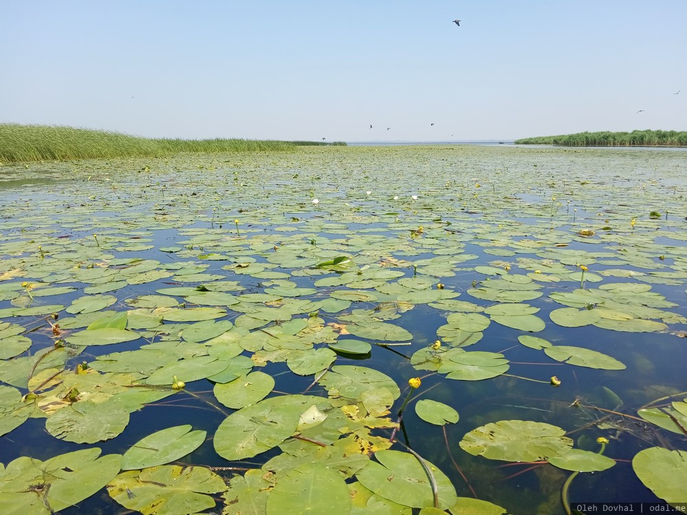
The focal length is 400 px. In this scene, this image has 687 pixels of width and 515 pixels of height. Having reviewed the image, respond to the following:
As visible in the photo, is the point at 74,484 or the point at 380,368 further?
the point at 380,368

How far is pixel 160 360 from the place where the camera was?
5.48 feet

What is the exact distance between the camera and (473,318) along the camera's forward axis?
2006 mm

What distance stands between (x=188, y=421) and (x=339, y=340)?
2.38 feet

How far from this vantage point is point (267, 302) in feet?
7.41

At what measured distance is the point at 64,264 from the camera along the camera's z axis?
294cm

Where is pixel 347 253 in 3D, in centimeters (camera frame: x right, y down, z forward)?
(4, -3, 319)

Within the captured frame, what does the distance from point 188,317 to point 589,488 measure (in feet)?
5.90

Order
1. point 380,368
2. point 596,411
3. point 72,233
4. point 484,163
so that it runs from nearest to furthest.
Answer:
point 596,411 < point 380,368 < point 72,233 < point 484,163

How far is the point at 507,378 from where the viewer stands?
5.07 feet

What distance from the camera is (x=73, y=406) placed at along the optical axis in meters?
1.37

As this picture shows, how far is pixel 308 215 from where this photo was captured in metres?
4.82

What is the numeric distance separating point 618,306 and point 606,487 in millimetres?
1345

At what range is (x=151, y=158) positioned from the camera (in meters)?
16.6

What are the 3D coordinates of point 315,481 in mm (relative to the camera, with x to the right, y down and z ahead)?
(-73, 587, 1036)

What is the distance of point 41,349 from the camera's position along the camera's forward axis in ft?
5.79

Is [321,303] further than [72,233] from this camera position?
No

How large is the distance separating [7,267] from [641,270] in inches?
174

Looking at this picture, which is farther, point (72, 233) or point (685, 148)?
point (685, 148)

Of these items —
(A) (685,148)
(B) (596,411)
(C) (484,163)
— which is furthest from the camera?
(A) (685,148)

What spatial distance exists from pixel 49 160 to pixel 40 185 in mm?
8882

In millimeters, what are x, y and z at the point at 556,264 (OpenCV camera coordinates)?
(1526, 47, 2840)

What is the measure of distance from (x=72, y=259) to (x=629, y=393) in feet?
11.6
